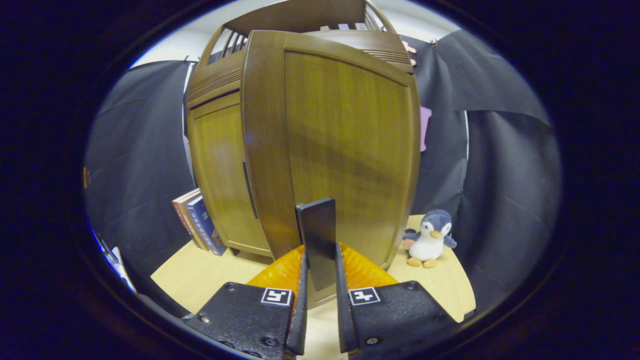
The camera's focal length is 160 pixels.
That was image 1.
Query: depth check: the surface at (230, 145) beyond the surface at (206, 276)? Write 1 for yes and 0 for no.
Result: 0
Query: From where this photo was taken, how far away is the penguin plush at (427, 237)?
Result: about 39.6 cm
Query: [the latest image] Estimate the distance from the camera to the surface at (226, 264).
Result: about 46.6 cm
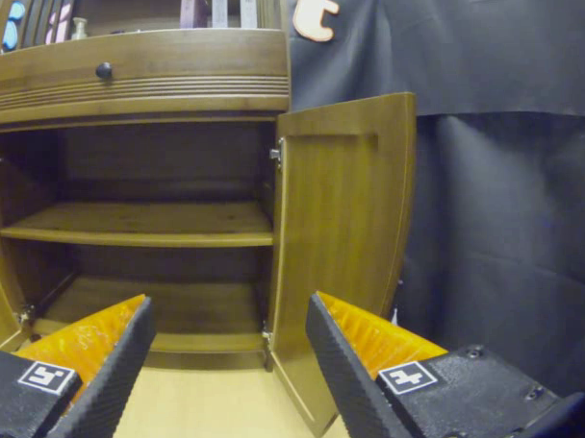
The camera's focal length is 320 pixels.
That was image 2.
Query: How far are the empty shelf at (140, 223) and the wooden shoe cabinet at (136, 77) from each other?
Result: about 30.7 cm
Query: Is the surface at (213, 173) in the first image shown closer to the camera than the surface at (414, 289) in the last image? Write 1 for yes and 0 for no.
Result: 1
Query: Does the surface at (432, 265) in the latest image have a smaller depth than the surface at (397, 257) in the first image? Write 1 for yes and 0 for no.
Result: 0
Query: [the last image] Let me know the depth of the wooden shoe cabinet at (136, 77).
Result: about 37.0 cm
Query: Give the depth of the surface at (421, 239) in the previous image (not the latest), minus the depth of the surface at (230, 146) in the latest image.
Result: -36.5 cm
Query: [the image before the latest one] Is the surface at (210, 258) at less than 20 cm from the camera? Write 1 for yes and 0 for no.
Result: 0
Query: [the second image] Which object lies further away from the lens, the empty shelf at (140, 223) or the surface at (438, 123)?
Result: the surface at (438, 123)
